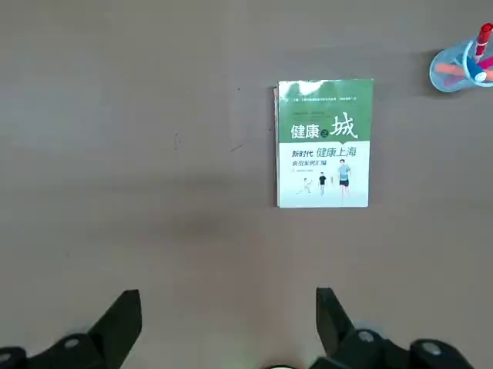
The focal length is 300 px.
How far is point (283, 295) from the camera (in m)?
0.667
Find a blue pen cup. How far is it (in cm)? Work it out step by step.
Position in the image: (459, 55)
Opposite edges: (432, 82), (476, 64)
Apparent span = √((476 − 432)² + (82 − 64)²) = 48 px
Physical span ≈ 8.2 cm
Distance = focal length × physical span ÷ apparent span = 300 × 8.2 ÷ 48 = 51.2 cm
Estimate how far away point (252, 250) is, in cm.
64.9
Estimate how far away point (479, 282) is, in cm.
65.2
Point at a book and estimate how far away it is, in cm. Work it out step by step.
Position in the image: (324, 117)
Opposite edges: (323, 80), (323, 207)
Apparent span = 207 − 80 = 127 px
Physical span ≈ 23.9 cm
Distance = focal length × physical span ÷ apparent span = 300 × 23.9 ÷ 127 = 56.5 cm
